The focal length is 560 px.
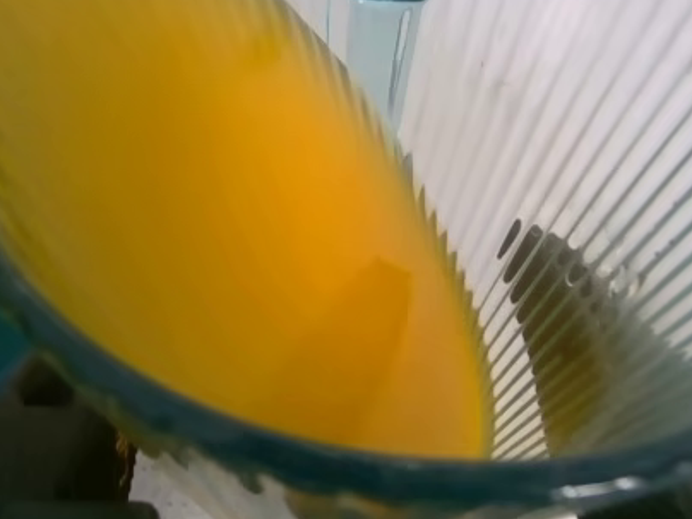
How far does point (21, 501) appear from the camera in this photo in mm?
62

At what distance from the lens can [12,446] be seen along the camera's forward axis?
0.068m

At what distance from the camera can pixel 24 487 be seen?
0.209ft

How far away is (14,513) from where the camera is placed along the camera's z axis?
0.195 ft
